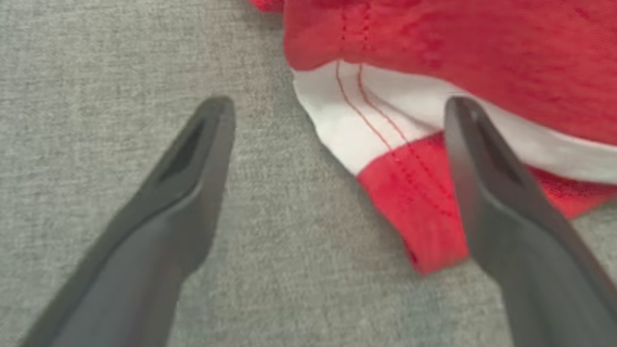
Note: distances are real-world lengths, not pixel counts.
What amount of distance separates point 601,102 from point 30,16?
0.15m

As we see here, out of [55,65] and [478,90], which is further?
[55,65]

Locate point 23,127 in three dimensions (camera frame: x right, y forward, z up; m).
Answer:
(-0.070, 0.130, 0.011)

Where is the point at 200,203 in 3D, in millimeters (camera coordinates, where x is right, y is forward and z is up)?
(-17, 84, -4)

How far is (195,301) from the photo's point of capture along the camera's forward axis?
11.9 centimetres

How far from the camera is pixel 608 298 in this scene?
66 millimetres

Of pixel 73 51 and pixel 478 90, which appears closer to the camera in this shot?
pixel 478 90

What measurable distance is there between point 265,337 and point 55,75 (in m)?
0.09

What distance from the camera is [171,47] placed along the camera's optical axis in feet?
0.47

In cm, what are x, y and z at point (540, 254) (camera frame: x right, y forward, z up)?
(3.1, 7.4, -1.1)

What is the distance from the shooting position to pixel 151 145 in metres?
0.13

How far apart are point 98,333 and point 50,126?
0.266 ft

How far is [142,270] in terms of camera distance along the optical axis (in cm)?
7.3

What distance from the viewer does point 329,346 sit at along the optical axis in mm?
118

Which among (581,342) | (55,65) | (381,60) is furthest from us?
(55,65)

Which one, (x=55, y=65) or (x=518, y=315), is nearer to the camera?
(x=518, y=315)

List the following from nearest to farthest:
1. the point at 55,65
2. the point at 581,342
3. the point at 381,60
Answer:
the point at 581,342
the point at 381,60
the point at 55,65

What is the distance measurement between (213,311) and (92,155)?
0.155 feet

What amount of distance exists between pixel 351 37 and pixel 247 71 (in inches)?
1.61

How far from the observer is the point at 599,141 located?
0.11 meters

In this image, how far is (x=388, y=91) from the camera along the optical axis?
0.415 feet

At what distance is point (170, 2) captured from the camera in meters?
0.15

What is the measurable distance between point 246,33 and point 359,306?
3.08 inches
